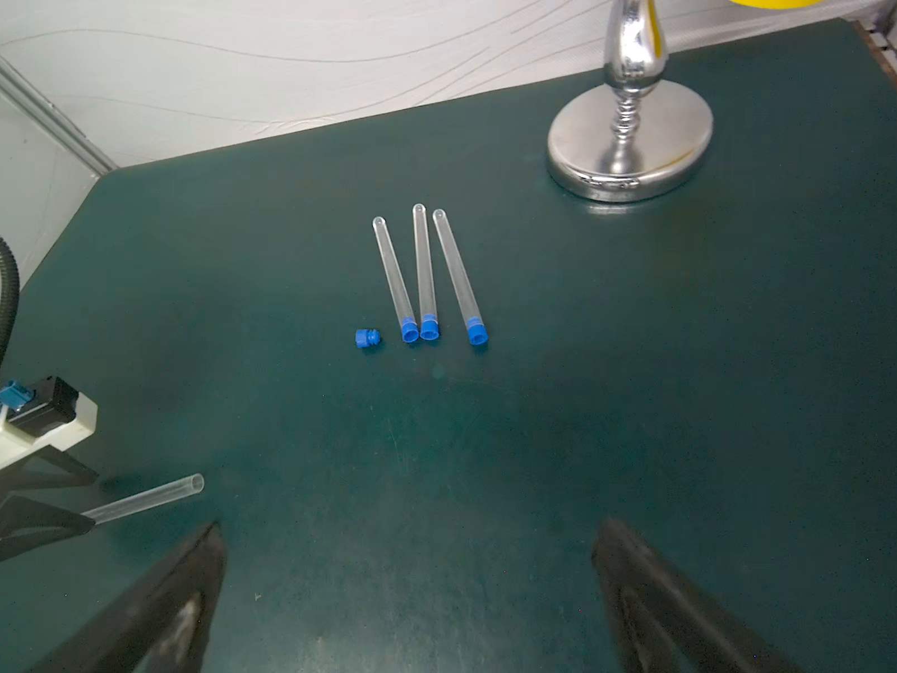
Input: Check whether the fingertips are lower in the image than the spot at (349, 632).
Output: no
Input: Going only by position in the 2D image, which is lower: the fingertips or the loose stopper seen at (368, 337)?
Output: the fingertips
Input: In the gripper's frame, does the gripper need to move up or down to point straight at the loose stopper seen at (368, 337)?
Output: down
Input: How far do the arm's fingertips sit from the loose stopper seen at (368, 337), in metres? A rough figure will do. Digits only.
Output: 0.27
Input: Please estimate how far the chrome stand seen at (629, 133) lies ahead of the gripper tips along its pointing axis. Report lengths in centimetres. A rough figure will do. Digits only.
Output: 34
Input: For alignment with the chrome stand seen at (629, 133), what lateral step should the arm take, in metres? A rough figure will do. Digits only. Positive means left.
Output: -0.21
